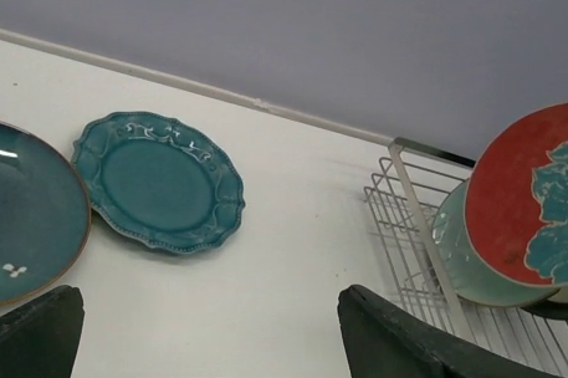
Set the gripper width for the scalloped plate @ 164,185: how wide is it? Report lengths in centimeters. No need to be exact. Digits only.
20
